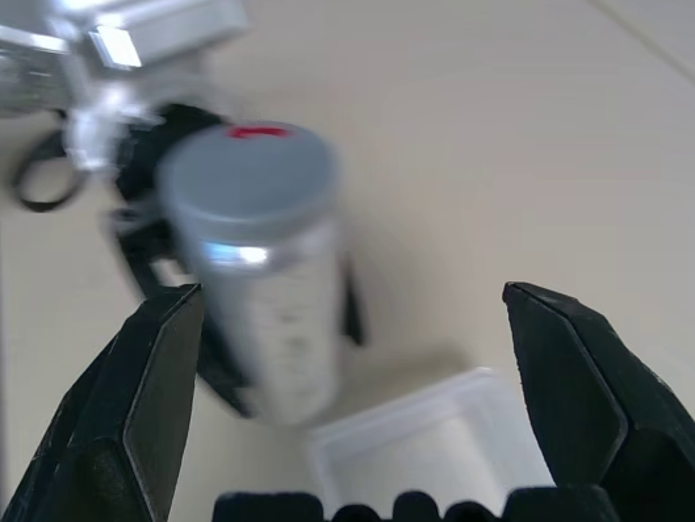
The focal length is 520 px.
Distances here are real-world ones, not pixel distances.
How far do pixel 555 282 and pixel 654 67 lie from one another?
0.304 meters

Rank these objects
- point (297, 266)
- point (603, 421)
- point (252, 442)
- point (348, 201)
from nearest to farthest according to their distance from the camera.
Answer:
point (603, 421), point (297, 266), point (252, 442), point (348, 201)

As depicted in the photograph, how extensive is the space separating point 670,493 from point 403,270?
0.924 ft

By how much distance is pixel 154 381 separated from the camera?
8.8cm

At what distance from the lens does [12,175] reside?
0.392m

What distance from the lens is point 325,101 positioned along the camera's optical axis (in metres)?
0.469

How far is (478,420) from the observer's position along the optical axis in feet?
0.934

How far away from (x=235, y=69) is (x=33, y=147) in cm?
19.9

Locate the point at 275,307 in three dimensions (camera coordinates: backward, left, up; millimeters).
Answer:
(-153, 22, -14)

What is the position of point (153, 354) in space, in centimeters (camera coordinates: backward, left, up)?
(-9.0, 3.5, -1.7)

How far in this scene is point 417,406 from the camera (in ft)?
0.946

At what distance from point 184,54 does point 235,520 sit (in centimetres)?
15.3

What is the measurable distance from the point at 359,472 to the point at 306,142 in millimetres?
187

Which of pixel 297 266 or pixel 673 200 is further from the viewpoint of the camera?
pixel 673 200

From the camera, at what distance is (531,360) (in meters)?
0.109

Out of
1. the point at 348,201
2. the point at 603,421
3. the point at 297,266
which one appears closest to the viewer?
the point at 603,421

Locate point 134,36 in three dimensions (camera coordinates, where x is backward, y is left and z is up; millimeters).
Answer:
(-155, 65, 69)

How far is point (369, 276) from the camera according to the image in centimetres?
34.9

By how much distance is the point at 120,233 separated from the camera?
177 millimetres

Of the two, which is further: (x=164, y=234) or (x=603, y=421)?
(x=164, y=234)

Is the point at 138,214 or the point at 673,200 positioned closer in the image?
the point at 138,214

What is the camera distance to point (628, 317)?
336 millimetres

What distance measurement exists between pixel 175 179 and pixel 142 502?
0.087 meters
